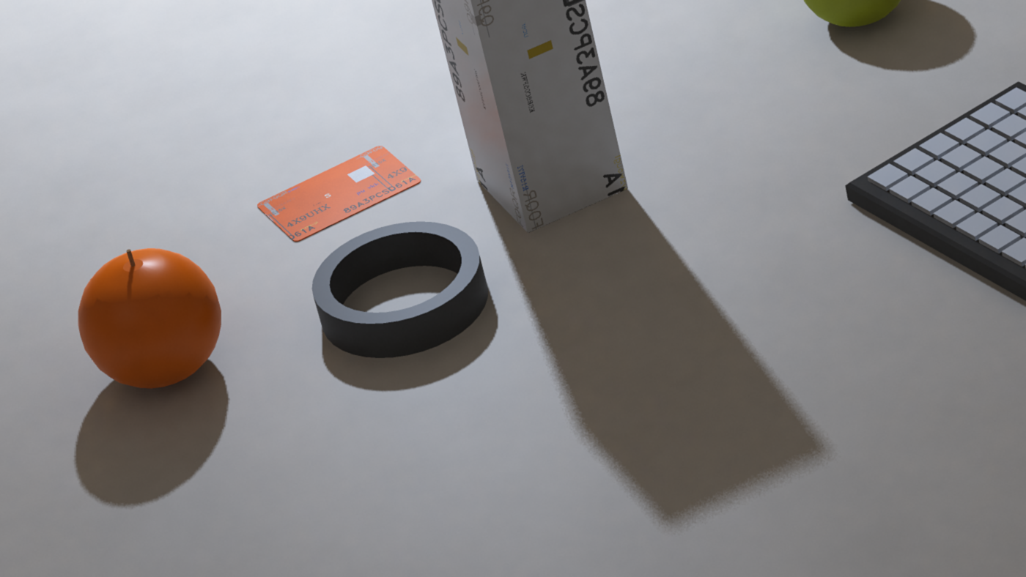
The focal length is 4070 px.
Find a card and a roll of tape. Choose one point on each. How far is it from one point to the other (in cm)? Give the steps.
Card: at (338, 193), depth: about 239.8 cm
Roll of tape: at (407, 322), depth: about 224.0 cm
Offset across the image: about 8.7 cm
Depth offset = 239.8 - 224.0 = 15.8 cm
Straight-line distance = sqrt(offset across the image^2 + depth offset^2) = sqrt(8.7^2 + 15.8^2) = 18.0 cm
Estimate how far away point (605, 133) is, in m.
2.316
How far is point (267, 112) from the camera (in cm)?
249.0
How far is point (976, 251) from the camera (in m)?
2.198
